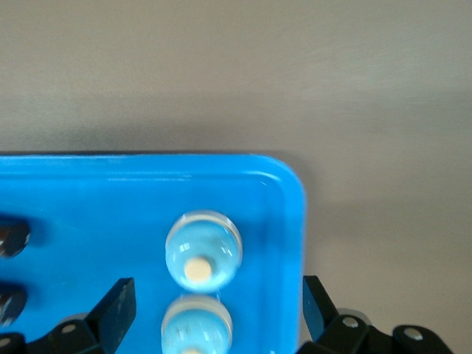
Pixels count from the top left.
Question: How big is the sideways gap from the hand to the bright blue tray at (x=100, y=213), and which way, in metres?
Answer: Left 0.107 meters.

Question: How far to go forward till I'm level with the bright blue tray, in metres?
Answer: 0.086 meters.

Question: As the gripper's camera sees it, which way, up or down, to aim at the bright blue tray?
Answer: Up.

